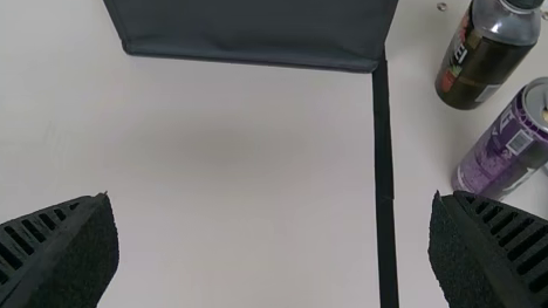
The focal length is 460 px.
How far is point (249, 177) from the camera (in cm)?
47.5
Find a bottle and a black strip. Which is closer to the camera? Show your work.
Bottle: at (499, 27), depth ≈ 42.1 cm
Black strip: at (382, 124), depth ≈ 51.5 cm
Comparison: 42.1 < 51.5
Answer: bottle
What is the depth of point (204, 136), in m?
0.492
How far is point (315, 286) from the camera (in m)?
0.432
